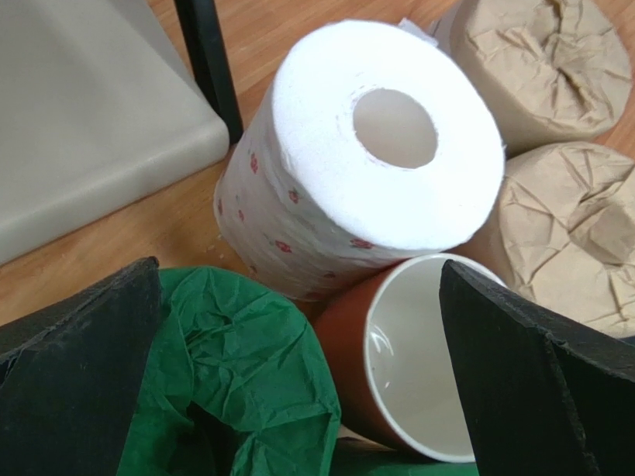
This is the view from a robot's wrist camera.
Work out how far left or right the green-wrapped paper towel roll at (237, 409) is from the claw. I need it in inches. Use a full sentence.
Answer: Measured sideways from the fingers, the position of the green-wrapped paper towel roll at (237, 409) is 0.7 in to the left.
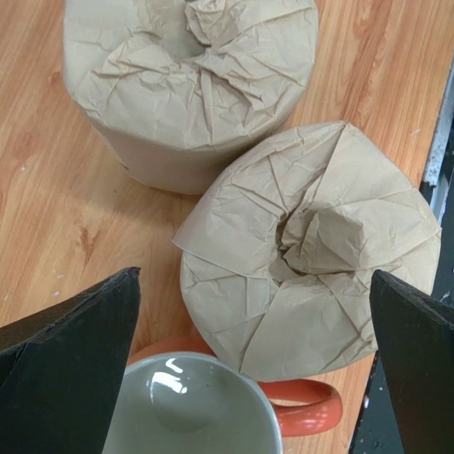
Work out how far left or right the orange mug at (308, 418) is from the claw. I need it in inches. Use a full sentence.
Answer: Measured sideways from the fingers, the position of the orange mug at (308, 418) is 0.9 in to the right.
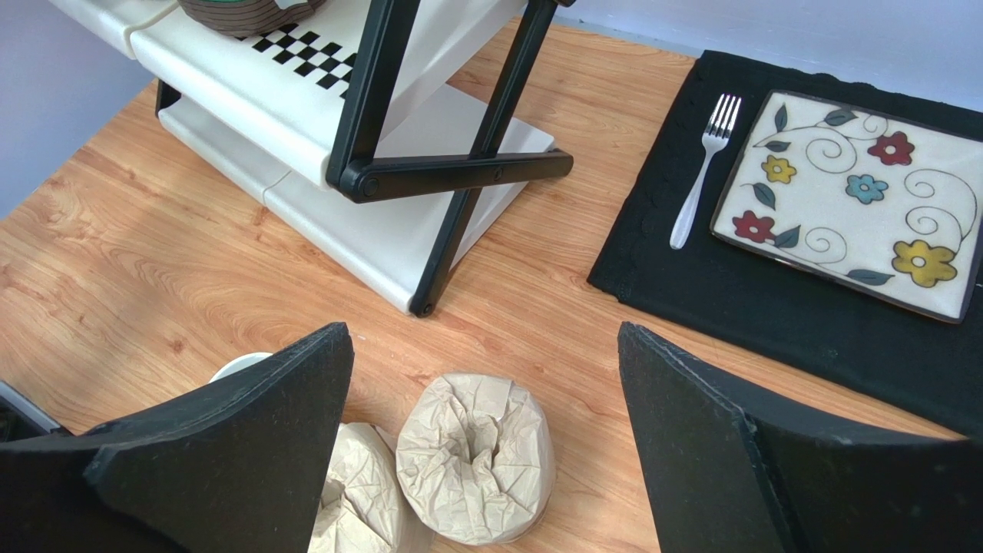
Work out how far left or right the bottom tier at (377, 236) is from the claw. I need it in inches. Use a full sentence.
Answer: Measured sideways from the fingers, the position of the bottom tier at (377, 236) is 4.4 in to the left.
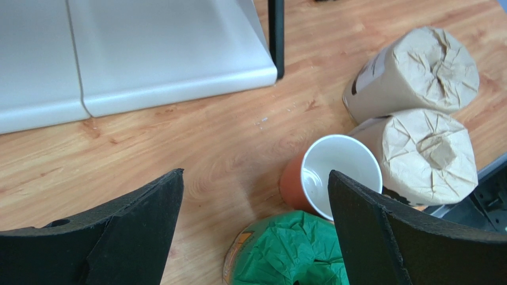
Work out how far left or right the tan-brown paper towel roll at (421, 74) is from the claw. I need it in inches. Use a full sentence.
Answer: Measured sideways from the fingers, the position of the tan-brown paper towel roll at (421, 74) is 6.9 in to the right.
